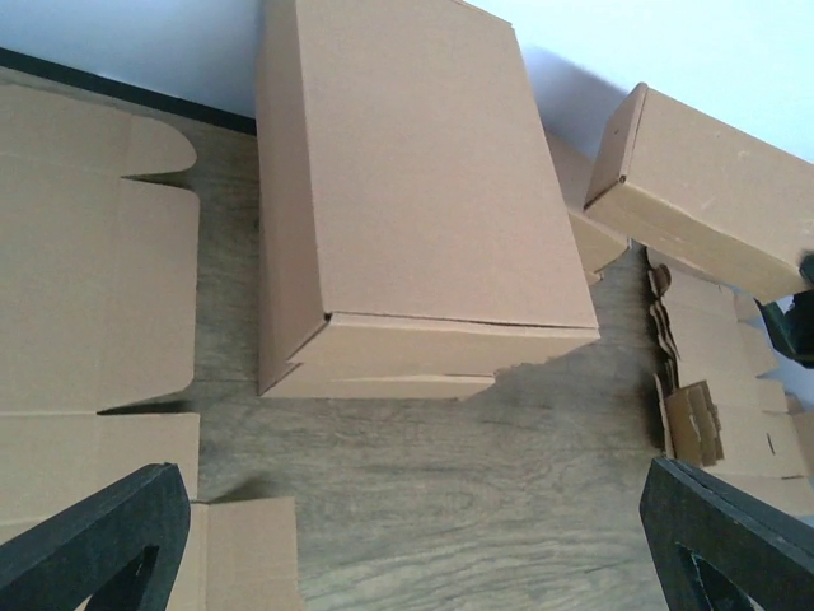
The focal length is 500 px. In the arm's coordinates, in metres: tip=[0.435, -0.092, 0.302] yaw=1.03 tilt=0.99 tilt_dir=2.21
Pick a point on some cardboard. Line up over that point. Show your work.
Cardboard: pixel (674, 185)
Going straight down, the gripper lands at: (193, 532)
Gap right in the image ≈ 0.255 m
Gap up in the image ≈ 0.226 m
Image right, in the arm's axes = (cos(yaw), sin(yaw)) = (cos(1.03), sin(1.03)) = (0.515, 0.857)
Image up, in the arm's axes = (-sin(yaw), cos(yaw)) = (-0.857, 0.515)
Move = gap right * image right + gap up * image up = 0.255 * (0.515, 0.857) + 0.226 * (-0.857, 0.515) = (-0.062, 0.335) m
Goal = tip + move = (0.435, -0.092) + (-0.062, 0.335) = (0.373, 0.243) m
Length of the move = sqrt((-0.062)^2 + 0.335^2) = 0.341 m
Lined up already (within 0.02 m)? 0.341 >= 0.02, so no
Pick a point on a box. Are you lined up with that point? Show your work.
Box: pixel (420, 255)
Going straight down, the gripper lands at: (193, 532)
Gap right in the image ≈ 0.062 m
Gap up in the image ≈ 0.127 m
Image right, in the arm's axes = (cos(yaw), sin(yaw)) = (cos(1.03), sin(1.03)) = (0.515, 0.857)
Image up, in the arm's axes = (-sin(yaw), cos(yaw)) = (-0.857, 0.515)
Move = gap right * image right + gap up * image up = 0.062 * (0.515, 0.857) + 0.127 * (-0.857, 0.515) = (-0.077, 0.119) m
Goal = tip + move = (0.435, -0.092) + (-0.077, 0.119) = (0.358, 0.027) m
Length of the move = sqrt((-0.077)^2 + 0.119^2) = 0.142 m
Lined up (within 0.02 m)? 0.142 >= 0.02, so no
